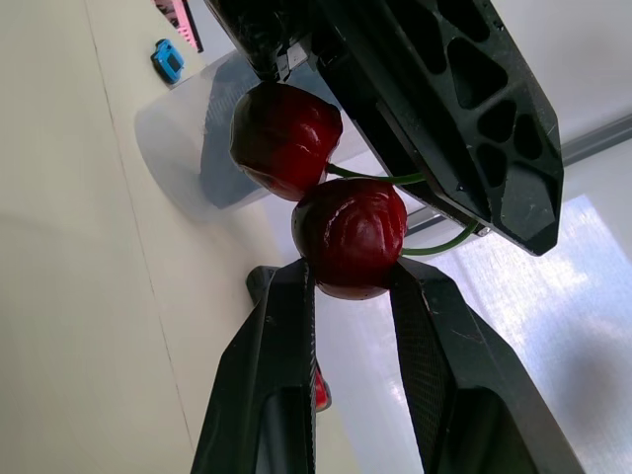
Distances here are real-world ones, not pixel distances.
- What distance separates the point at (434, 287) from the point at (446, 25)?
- 48 mm.
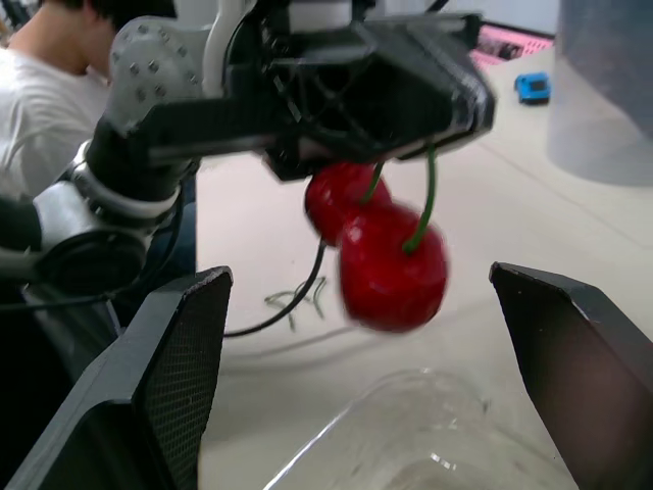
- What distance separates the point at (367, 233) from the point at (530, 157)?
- 464 mm.
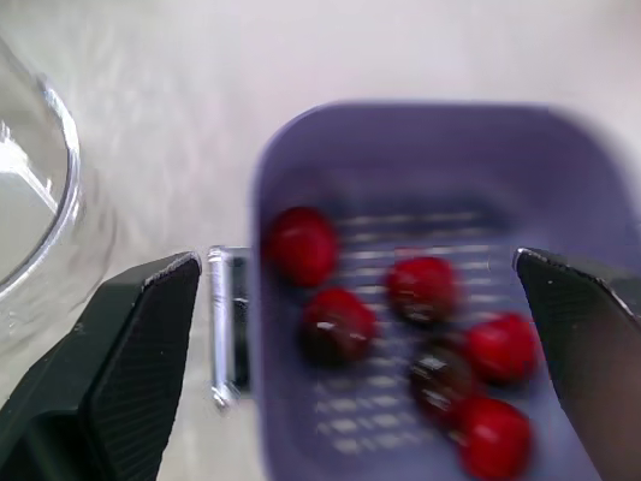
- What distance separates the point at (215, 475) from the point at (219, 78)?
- 166 mm.
